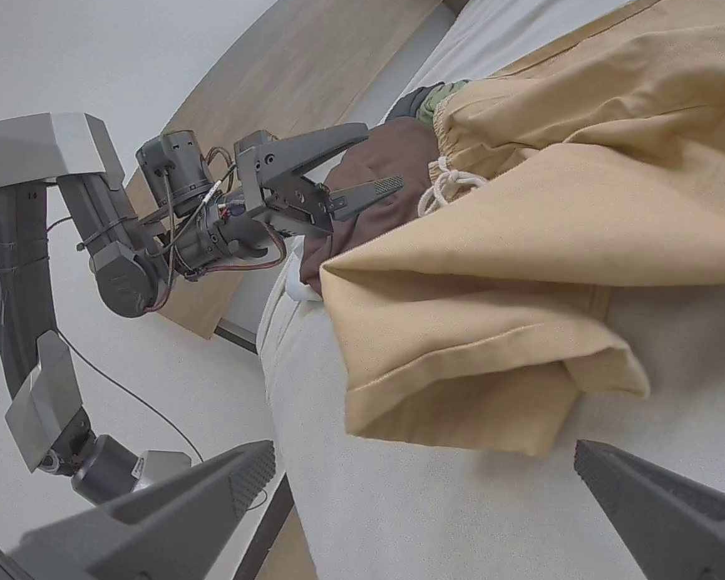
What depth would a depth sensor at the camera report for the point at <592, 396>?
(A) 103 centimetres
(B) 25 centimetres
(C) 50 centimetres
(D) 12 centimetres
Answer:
D
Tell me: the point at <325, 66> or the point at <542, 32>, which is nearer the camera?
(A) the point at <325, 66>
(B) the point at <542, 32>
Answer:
B
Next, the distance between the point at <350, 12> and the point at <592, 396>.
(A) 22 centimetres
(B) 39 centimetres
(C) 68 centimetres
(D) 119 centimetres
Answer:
D
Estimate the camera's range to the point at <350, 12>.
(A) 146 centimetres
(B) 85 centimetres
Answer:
B
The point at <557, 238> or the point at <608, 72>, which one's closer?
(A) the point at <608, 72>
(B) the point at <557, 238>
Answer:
B
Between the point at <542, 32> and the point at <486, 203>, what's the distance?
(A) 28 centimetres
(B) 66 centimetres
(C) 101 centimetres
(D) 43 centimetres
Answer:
D
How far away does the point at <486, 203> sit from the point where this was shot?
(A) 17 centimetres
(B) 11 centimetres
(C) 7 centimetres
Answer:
B
